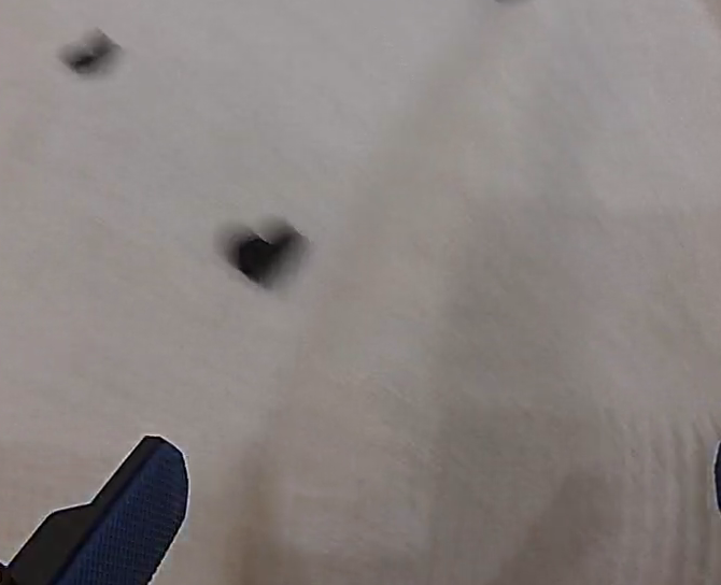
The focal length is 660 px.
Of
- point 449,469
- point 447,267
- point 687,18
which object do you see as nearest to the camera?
point 449,469

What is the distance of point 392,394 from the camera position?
16.0cm

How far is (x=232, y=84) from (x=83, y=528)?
17.7 cm

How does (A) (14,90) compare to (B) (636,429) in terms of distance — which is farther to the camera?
(A) (14,90)

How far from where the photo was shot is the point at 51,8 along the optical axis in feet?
0.884

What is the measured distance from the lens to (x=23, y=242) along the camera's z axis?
0.202 metres

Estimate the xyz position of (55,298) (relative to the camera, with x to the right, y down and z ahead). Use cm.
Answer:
(-9.5, 0.3, 19.0)

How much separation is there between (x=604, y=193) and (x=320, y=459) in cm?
11.0

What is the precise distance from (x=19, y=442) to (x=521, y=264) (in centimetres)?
15.0

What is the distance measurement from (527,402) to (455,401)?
0.057 ft

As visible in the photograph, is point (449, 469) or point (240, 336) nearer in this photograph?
point (449, 469)

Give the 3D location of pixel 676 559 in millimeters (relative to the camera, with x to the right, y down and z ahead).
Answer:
(71, 64, 133)

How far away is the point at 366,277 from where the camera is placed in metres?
0.179

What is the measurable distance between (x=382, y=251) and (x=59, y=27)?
19.4 centimetres

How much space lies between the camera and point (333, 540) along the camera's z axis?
14.4 centimetres

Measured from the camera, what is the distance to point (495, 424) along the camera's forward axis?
0.498 feet

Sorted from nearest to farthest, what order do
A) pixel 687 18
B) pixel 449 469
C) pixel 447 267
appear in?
pixel 449 469 → pixel 447 267 → pixel 687 18

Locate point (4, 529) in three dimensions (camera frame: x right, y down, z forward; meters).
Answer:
(-0.100, 0.066, 0.157)

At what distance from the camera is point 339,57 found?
226 millimetres

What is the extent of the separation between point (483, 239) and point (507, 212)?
0.011m

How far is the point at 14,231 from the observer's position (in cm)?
20.5

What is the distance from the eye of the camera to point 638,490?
0.142 metres
